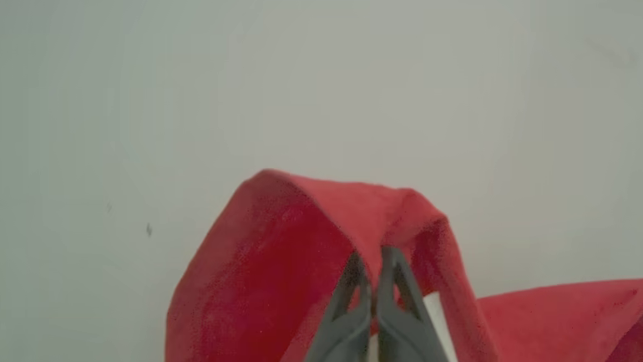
Query: what depth is the pale wall located at (336, 53) at
[metres]
Result: Depth: 0.309 m.
Query: Can you tell how far the surface at (117, 319) is from the camera? [metres]
Result: Estimated at 0.321 m.
Query: Quick one: depth of the surface at (21, 220)? [metres]
Result: The surface at (21, 220) sits about 0.287 m away.
Query: In terms of distance to the camera, which is greater: the surface at (372, 25) or the surface at (4, 71)?
Result: I'd go with the surface at (372, 25).
Query: Find the distance between the pale wall located at (336, 53) and the surface at (372, 25). [metres]
Result: Roughly 0.035 m.
Query: Estimate the camera's range to the surface at (387, 51). [metres]
Result: It's 0.320 m away.
